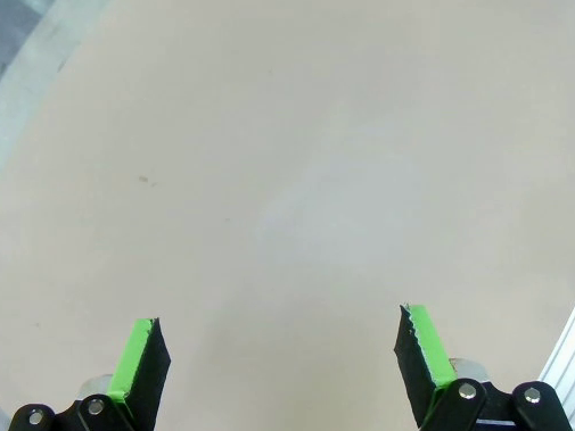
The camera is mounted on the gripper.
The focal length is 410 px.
Find the distance between the spot at <170, 123> and the camera. (Unit: inches)
=> 15.3 inches.
For this image, determine the depth of the spot at <404, 295>. (Unit: inches)
=> 14.1 inches.
From this vantage point, how far off is the spot at <197, 96> (inches)?
=> 15.4 inches.
Could you estimate how far the spot at <138, 388> is from the camera (inches)?
=> 4.0 inches.
From where this photo was taken, how far away is the spot at <519, 181> (inches)?
=> 14.3 inches.
Please give distance of the spot at <138, 388> from the spot at <170, 123>. (Unit: inches)
=> 12.9 inches.
